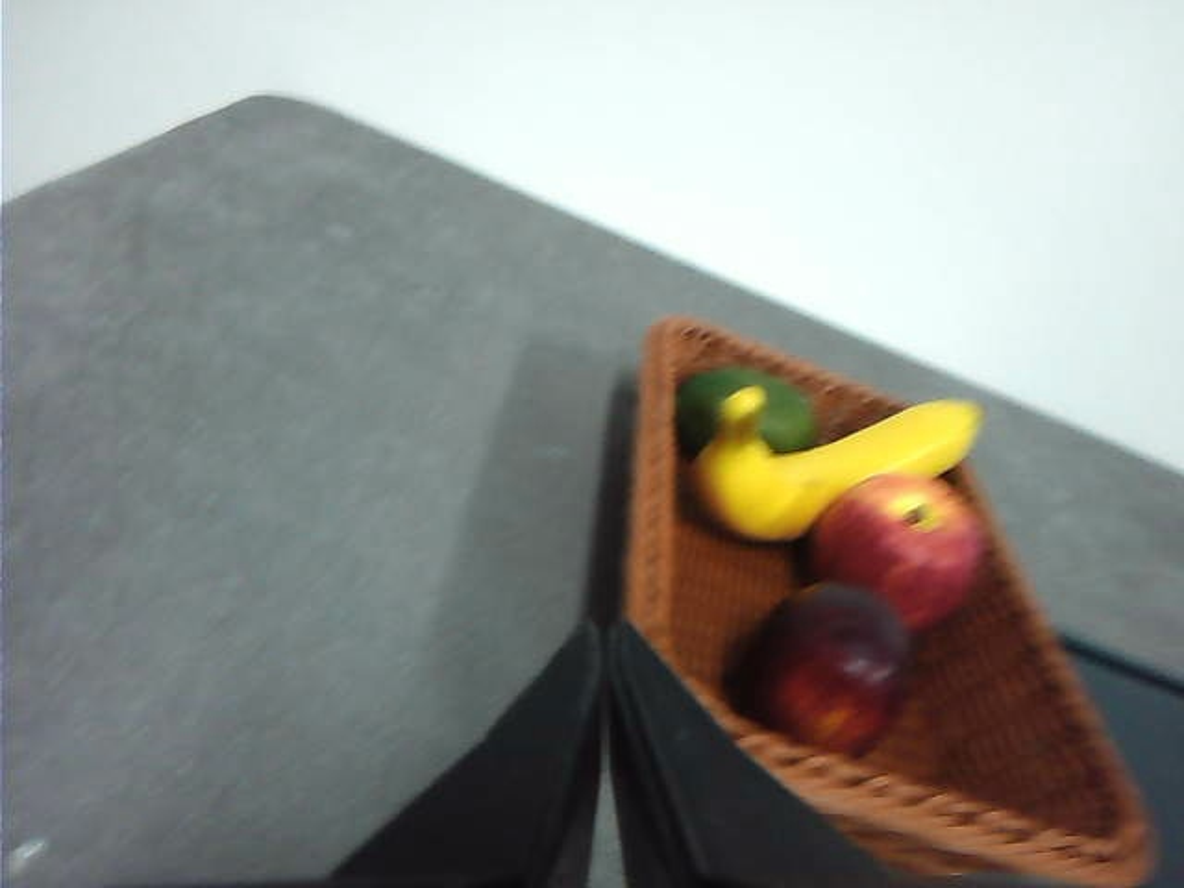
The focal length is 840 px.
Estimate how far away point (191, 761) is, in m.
0.241
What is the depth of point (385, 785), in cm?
25.9
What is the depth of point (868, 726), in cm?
29.4
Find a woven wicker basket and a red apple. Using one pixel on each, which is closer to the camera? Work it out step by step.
Woven wicker basket: at (935, 801), depth ≈ 25.8 cm
Red apple: at (896, 548), depth ≈ 35.6 cm
Depths: 25.8 < 35.6
Closer: woven wicker basket
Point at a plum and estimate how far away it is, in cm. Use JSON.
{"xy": [826, 663], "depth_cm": 29.5}
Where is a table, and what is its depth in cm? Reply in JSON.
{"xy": [280, 518], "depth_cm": 32.4}
